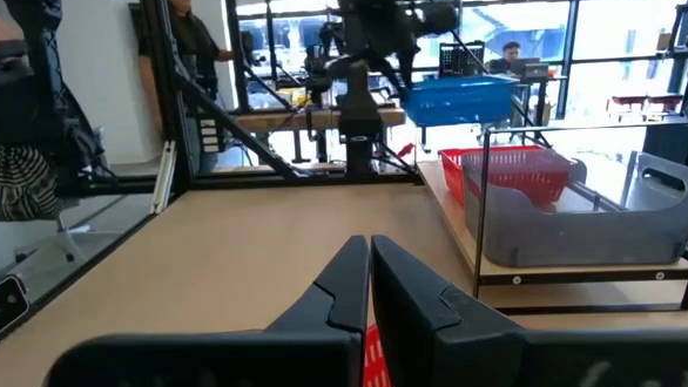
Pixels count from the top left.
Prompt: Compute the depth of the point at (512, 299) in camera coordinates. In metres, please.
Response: Approx. 0.383 metres.

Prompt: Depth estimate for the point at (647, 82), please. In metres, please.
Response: Approx. 3.162 metres.

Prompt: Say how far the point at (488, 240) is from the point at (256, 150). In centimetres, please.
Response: Approx. 51.4 centimetres.

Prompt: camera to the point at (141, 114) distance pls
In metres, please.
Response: Approx. 3.258 metres.

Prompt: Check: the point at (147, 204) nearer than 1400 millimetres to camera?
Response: Yes.

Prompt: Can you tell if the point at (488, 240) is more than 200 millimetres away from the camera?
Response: Yes.

